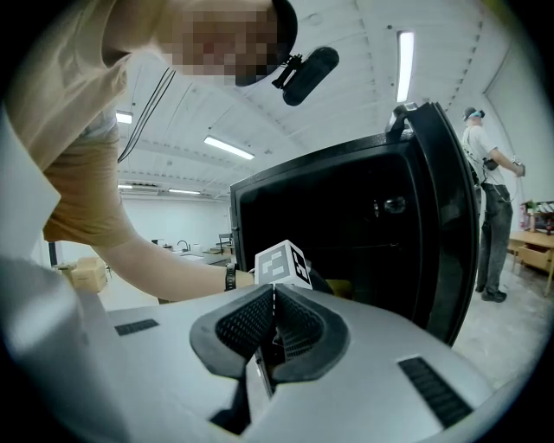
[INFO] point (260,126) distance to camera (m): 2.36
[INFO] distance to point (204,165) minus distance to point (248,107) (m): 1.80
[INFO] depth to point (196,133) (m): 2.08
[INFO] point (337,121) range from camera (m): 2.38
